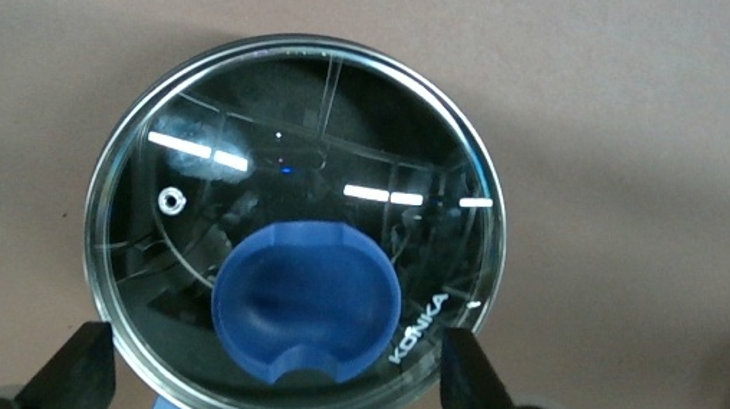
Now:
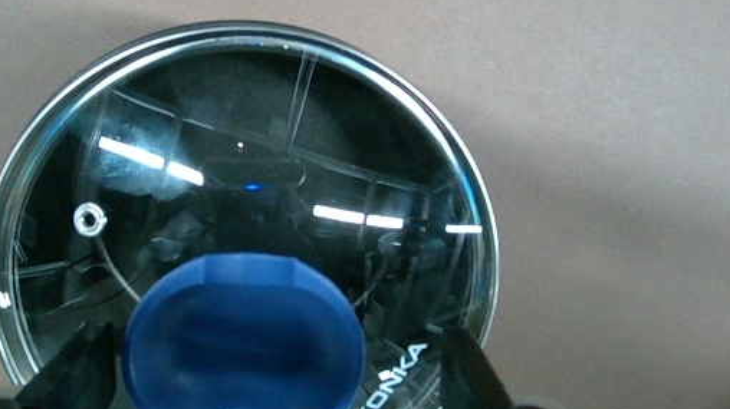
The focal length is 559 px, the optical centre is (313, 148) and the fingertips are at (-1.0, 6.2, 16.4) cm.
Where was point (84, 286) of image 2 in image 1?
[145, 260]
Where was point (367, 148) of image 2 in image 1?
[389, 135]
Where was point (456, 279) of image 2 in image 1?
[469, 245]
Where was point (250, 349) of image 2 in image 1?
[309, 297]
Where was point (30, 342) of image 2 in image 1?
[120, 302]
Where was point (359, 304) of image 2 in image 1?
[394, 263]
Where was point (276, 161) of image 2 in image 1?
[310, 148]
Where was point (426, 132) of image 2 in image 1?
[441, 120]
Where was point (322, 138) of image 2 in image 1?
[350, 127]
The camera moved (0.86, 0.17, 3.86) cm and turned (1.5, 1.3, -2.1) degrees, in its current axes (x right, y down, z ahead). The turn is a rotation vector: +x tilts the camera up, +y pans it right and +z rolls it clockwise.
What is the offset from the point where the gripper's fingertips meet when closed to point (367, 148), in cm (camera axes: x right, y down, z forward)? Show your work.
In image 1: (389, 135)
Lens distortion: small, but the point shifts too little to triangulate reliably
Estimated depth ≈ 21.0 cm
Right of the camera = (x - centre x) · depth / focal length = (367 - 313) · 21.0 / 559 = 2.0 cm
Down from the camera = (y - centre y) · depth / focal length = (148 - 148) · 21.0 / 559 = 0.0 cm
From the fingertips = (right, down, depth) - fingertips = (2.0, 0.0, 21.0) - (-1.0, 6.2, 16.4) = (3.0, -6.2, 4.6) cm
Between the fingers? no
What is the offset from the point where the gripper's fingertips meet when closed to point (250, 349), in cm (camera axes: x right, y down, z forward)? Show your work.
In image 1: (309, 297)
Lens distortion: small
With the camera's turn undone = (309, 297) rotated by (-1.5, -1.3, 2.1) degrees = (290, 312)
Disparity in x = 290 - 250 = 40 px
Pixels from centre = 290 - 313 = -23 px
Depth = (focal length · move right - pixels from centre · move ahead) / disparity = (559 · 0.86 - (-23) · 3.86) / 40 = (480.74 - (-88.78)) / 40 = 569.52 / 40 = 14.2 cm
Right of the camera = (x - centre x) · depth / focal length = (250 - 313) · 14.2 / 559 = -1.6 cm
Down from the camera = (y - centre y) · depth / focal length = (349 - 148) · 14.2 / 559 = 5.1 cm
From the fingertips = (right, down, depth) - fingertips = (-1.6, 5.1, 14.2) - (-1.0, 6.2, 16.4) = (-0.6, -1.1, -2.2) cm
Between the fingers? maybe
